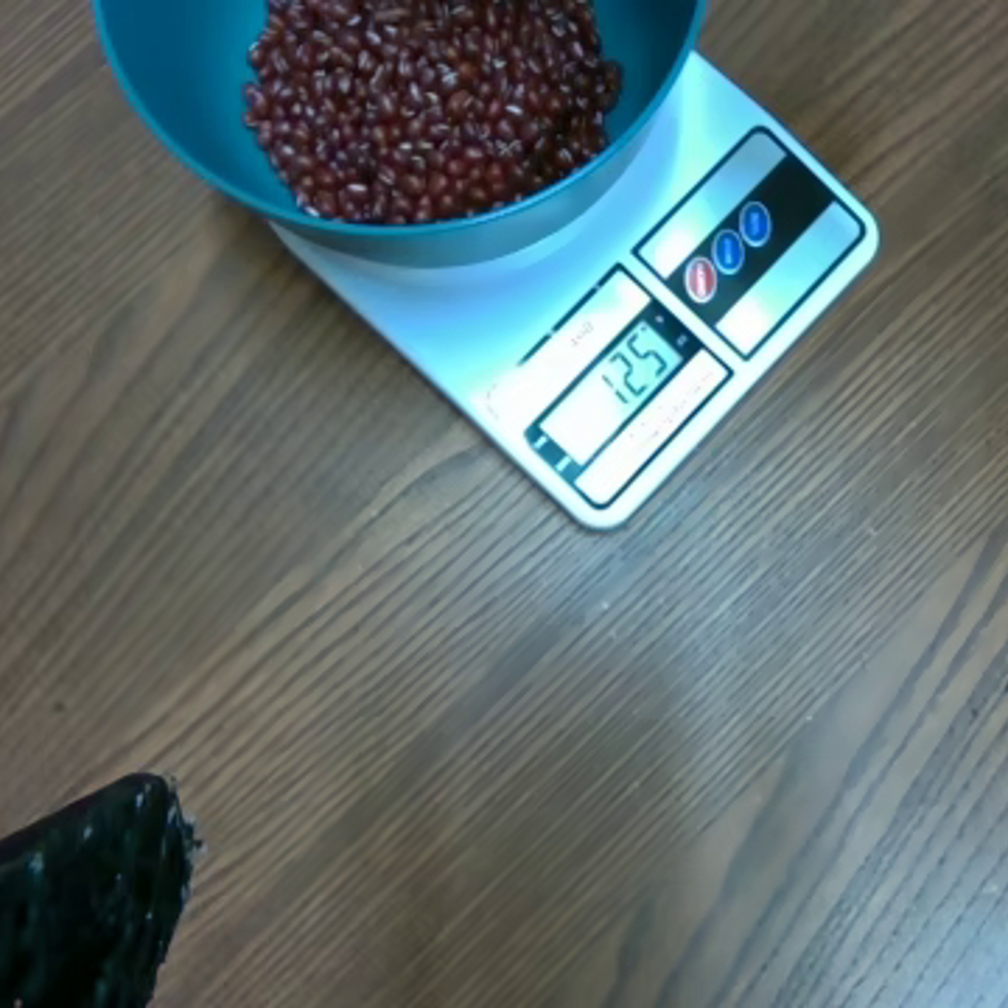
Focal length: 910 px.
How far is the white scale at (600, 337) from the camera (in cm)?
32.5
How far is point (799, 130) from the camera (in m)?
0.348
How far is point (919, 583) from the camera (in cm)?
32.3
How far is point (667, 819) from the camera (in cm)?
30.8
